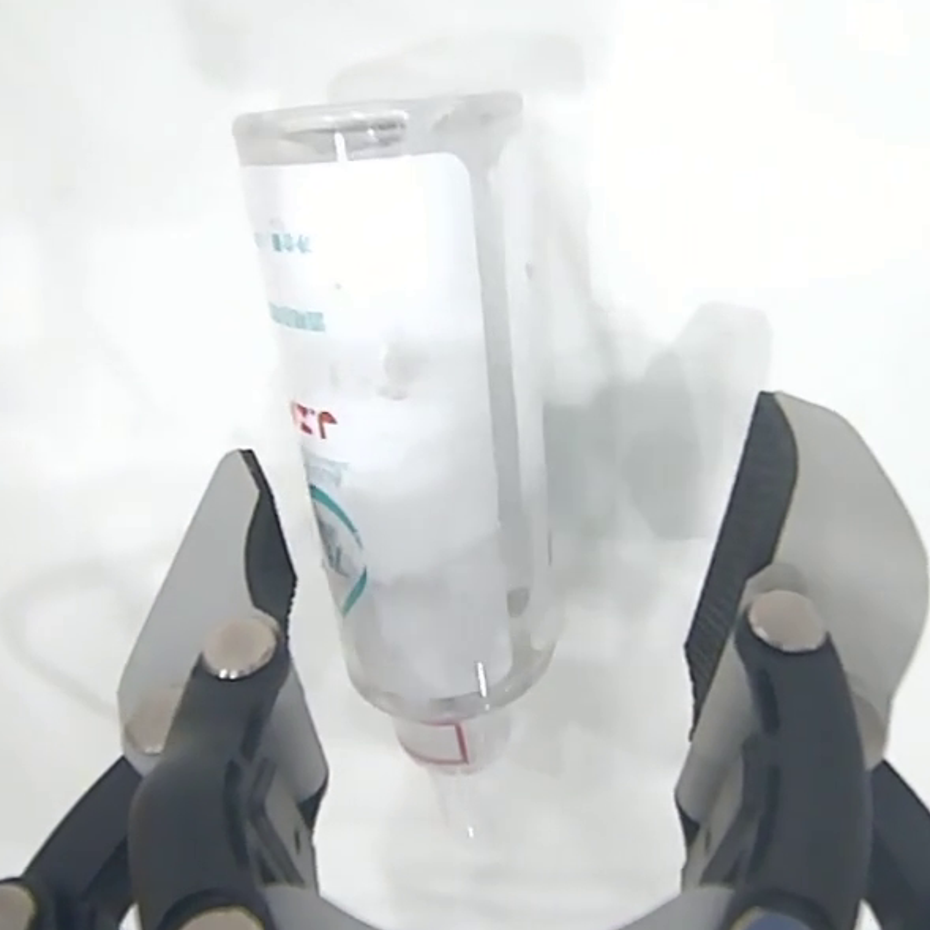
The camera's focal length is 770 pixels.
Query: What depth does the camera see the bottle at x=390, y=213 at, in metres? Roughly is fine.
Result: 0.09 m
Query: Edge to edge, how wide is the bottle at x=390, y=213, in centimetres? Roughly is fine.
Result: 3 cm
